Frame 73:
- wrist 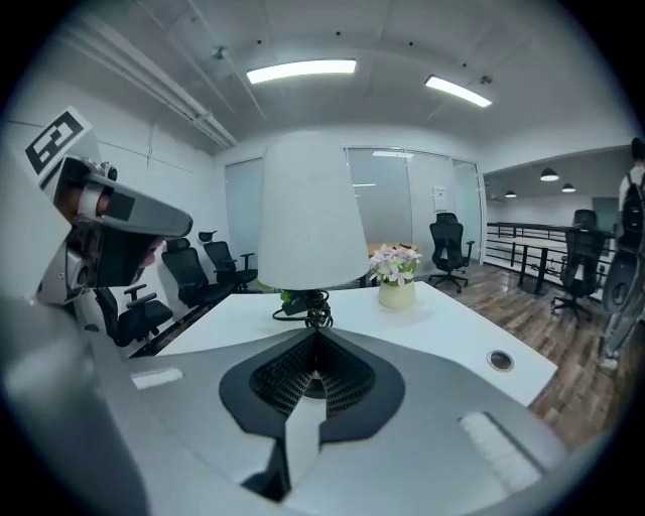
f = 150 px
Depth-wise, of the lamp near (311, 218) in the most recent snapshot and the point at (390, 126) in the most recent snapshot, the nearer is the lamp near (311, 218) in the most recent snapshot.
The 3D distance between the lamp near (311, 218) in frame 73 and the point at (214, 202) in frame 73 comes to 2.90 m.
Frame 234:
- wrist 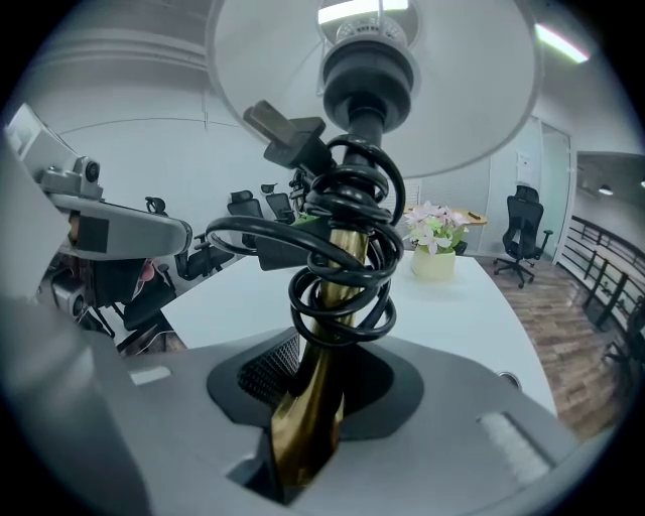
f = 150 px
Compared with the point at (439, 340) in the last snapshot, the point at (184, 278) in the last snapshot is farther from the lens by 0.88 m.
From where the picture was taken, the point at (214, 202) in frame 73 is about 2.21 m away.
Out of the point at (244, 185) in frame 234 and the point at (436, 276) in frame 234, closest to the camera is the point at (436, 276) in frame 234.
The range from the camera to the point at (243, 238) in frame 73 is 2.43 m.
